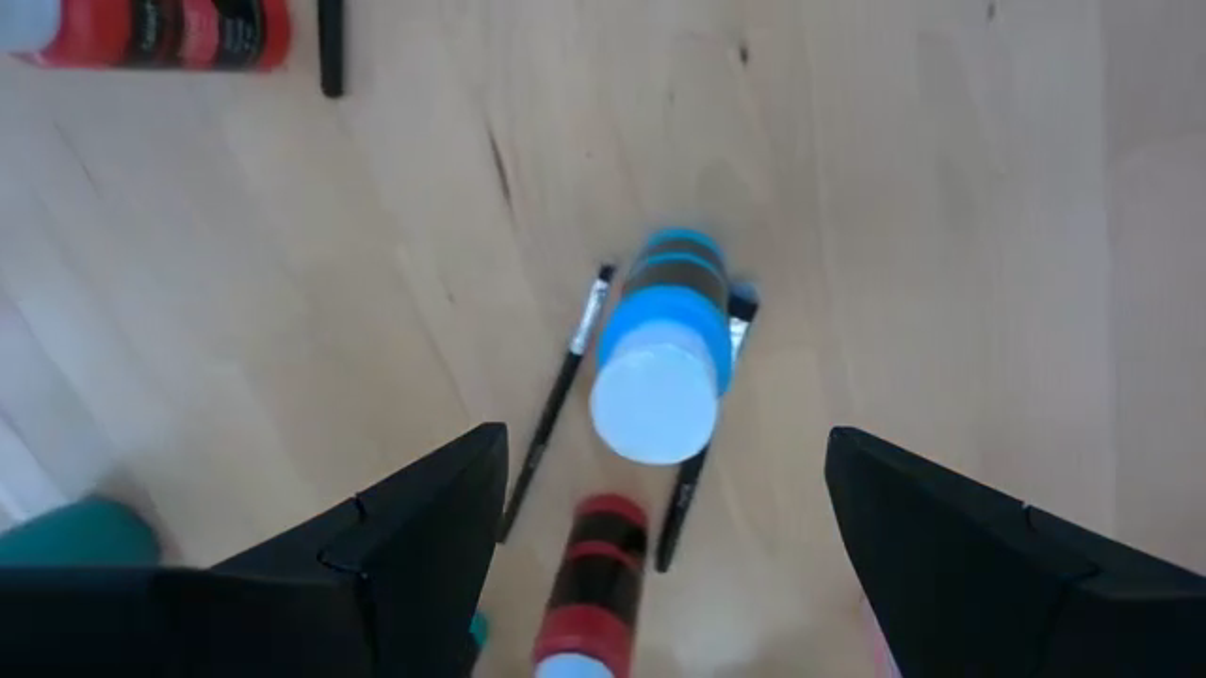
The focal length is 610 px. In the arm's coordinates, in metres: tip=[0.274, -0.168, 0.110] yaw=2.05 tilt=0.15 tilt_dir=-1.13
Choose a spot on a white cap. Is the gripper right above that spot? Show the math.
White cap: pixel (654, 396)
Going straight down, the gripper lands at: (671, 405)
Gap right in the image ≈ -0.004 m
Gap up in the image ≈ 0.002 m
Image right, in the arm's axes = (cos(yaw), sin(yaw)) = (cos(2.05), sin(2.05)) = (-0.461, 0.887)
Image up, in the arm's axes = (-sin(yaw), cos(yaw)) = (-0.887, -0.461)
Move = gap right × image right + gap up × image up = -0.004 × (-0.461, 0.887) + 0.002 × (-0.887, -0.461) = (0.000, -0.004) m
Goal = tip + move = (0.274, -0.168) + (0.000, -0.004) = (0.274, -0.172) m
Length of the move = √(0.000² + (-0.004)²) = 0.004 m
Lined up (within 0.02 m)? 0.004 < 0.02, so yes
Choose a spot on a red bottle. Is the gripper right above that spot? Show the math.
Red bottle: pixel (65, 34)
Going straight down, the gripper lands at: (671, 405)
Gap right in the image ≈ -0.141 m
Gap up in the image ≈ 0.076 m
Image right, in the arm's axes = (cos(yaw), sin(yaw)) = (cos(2.05), sin(2.05)) = (-0.461, 0.887)
Image up, in the arm's axes = (-sin(yaw), cos(yaw)) = (-0.887, -0.461)
Move = gap right × image right + gap up × image up = -0.141 × (-0.461, 0.887) + 0.076 × (-0.887, -0.461) = (-0.002, -0.160) m
Goal = tip + move = (0.274, -0.168) + (-0.002, -0.160) = (0.272, -0.328) m
Length of the move = √((-0.002)² + (-0.160)²) = 0.160 m
Lined up (within 0.02 m)? 0.160 ≥ 0.02, so no
